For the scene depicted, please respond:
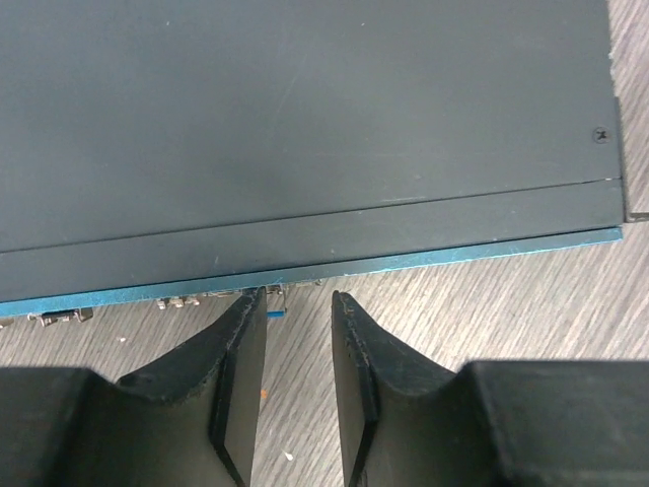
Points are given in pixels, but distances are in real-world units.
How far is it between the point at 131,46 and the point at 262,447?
16.1 cm

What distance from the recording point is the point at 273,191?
0.137 m

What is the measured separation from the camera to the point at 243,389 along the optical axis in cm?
9.3

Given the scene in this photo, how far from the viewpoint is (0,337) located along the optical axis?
0.572 feet

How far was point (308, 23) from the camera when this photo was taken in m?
0.136

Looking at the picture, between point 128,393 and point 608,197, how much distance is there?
0.154 metres

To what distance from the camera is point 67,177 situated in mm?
132

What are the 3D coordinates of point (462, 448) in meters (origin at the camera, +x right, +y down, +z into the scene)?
(0.011, 0.017, 0.036)

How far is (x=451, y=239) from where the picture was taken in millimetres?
142

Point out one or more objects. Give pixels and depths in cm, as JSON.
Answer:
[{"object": "small plug", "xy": [277, 297], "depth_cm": 18.2}]

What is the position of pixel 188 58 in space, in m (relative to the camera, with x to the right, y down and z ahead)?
(-0.042, -0.057, 0.134)

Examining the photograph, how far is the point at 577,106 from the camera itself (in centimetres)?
14.2

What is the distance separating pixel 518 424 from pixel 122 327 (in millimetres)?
178

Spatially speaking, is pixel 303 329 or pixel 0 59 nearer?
pixel 0 59

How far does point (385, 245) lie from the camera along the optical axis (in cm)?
14.0

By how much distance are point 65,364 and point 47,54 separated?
0.121 m

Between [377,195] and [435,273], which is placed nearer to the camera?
[377,195]
